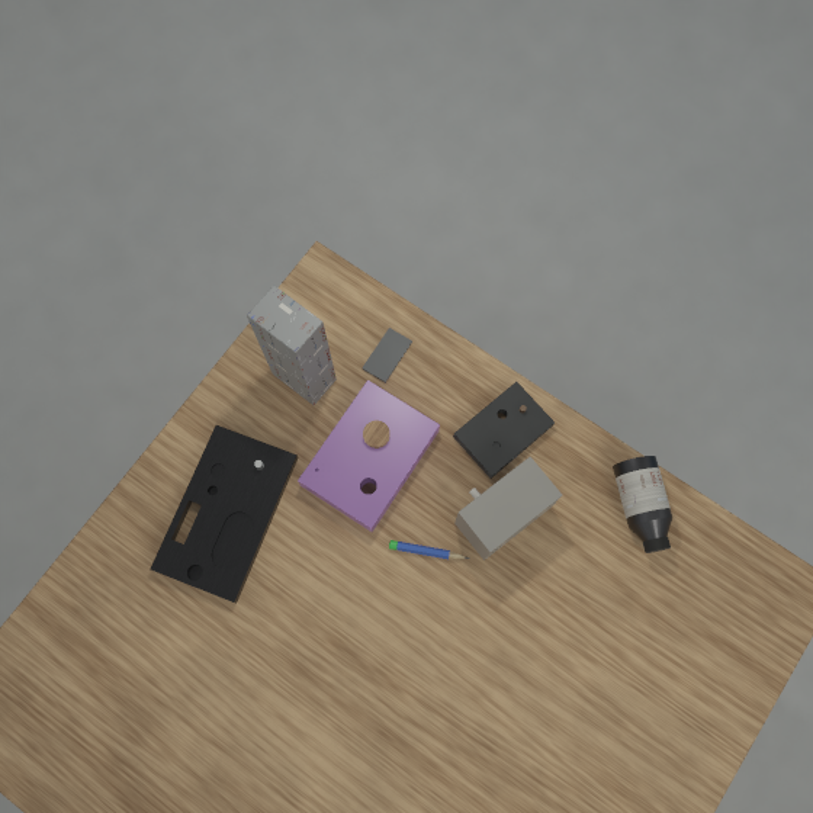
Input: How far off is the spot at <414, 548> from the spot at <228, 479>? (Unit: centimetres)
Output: about 24 cm
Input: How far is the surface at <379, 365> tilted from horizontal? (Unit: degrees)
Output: about 0°
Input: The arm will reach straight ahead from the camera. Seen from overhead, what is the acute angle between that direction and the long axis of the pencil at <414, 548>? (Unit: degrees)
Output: about 81°
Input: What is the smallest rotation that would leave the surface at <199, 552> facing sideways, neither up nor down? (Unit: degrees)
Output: about 90°
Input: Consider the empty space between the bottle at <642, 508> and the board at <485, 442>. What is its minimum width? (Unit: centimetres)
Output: about 9 cm
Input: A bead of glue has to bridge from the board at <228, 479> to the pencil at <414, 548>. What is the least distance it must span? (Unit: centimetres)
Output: about 14 cm
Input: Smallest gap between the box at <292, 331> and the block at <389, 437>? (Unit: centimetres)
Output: about 4 cm
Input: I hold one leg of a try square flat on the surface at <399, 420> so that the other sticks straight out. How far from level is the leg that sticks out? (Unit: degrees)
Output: about 90°
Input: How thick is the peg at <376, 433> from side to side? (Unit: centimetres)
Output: about 3 cm
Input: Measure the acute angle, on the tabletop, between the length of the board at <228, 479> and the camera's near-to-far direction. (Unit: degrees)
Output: about 20°
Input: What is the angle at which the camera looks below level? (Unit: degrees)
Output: about 73°
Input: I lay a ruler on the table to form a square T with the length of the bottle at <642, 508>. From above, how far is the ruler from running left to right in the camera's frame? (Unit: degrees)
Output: about 12°
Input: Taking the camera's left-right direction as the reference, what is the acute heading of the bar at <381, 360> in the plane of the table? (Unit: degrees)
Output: about 58°
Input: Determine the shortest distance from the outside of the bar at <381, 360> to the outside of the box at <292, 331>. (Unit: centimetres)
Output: about 4 cm
